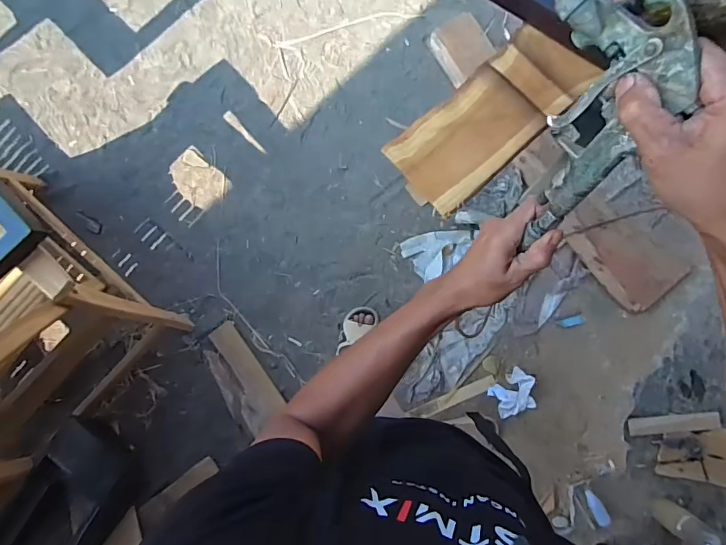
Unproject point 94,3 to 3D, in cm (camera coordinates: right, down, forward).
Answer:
(-86.4, -86.4, 146.0)

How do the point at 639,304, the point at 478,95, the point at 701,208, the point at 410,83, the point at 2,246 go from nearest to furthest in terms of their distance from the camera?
1. the point at 701,208
2. the point at 478,95
3. the point at 2,246
4. the point at 639,304
5. the point at 410,83

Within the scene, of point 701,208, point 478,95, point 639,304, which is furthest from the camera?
point 639,304

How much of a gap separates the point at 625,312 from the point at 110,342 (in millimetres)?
1615

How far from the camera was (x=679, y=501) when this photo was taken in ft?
4.221

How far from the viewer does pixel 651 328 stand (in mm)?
1358

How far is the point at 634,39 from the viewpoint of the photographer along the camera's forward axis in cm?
29.1

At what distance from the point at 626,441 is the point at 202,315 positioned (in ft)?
4.427

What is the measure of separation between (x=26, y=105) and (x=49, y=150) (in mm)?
158

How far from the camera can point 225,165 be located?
1476mm

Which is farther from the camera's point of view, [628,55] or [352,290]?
[352,290]

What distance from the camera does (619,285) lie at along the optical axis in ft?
4.615

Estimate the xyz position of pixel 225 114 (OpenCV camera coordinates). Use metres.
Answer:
(-0.452, -0.519, 1.483)

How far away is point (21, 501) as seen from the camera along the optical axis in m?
1.205

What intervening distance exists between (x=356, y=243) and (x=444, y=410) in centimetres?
60.9

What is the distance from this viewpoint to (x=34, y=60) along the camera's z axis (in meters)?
1.449

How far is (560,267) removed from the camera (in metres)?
1.444

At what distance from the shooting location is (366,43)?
1503mm

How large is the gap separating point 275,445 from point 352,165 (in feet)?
3.918

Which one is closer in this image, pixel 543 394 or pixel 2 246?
pixel 2 246

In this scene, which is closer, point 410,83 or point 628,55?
point 628,55

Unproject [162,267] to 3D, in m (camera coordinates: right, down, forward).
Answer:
(-0.653, -0.017, 1.460)

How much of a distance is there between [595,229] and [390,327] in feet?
3.914
